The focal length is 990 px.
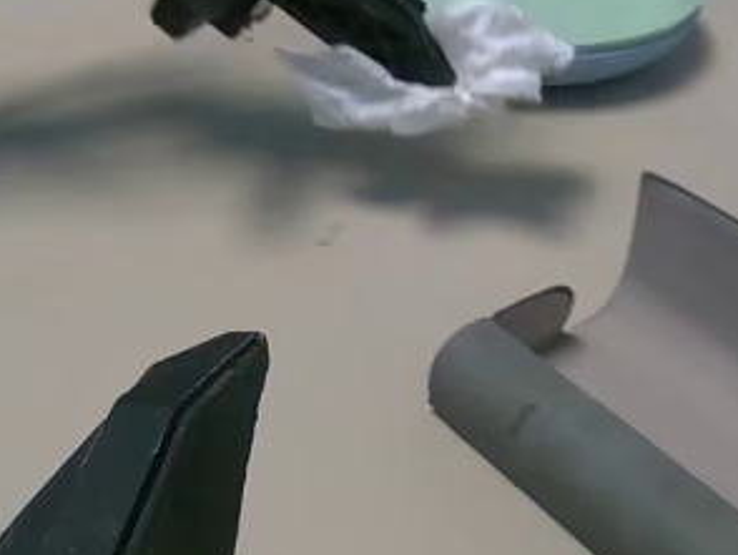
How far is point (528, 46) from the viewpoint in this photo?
332 mm

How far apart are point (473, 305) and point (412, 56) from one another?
8.5 cm

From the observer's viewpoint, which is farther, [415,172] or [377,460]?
[415,172]

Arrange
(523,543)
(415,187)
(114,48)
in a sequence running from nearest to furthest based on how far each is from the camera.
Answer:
1. (523,543)
2. (415,187)
3. (114,48)

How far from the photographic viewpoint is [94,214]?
1.151 feet

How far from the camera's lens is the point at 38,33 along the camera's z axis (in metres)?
0.46

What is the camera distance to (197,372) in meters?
0.11

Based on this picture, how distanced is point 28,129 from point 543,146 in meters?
0.20

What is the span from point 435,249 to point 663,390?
0.10 m

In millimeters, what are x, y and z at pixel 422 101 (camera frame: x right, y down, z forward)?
(18, -58, 329)

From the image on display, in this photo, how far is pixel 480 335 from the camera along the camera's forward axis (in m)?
0.27

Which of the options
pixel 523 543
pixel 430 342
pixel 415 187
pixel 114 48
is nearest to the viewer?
pixel 523 543

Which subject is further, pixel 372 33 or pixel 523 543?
pixel 372 33

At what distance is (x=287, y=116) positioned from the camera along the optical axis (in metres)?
0.41

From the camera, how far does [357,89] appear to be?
0.34 metres

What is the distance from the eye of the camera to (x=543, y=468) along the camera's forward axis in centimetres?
25.0

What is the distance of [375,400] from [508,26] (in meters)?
0.14

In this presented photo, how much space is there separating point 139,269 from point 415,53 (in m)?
0.12

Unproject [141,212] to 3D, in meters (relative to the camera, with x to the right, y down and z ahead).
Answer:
(-0.079, -0.023, 0.354)

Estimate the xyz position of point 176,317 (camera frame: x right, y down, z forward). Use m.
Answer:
(-0.059, 0.012, 0.309)

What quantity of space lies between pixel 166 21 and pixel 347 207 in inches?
3.59

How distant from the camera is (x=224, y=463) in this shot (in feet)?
0.35
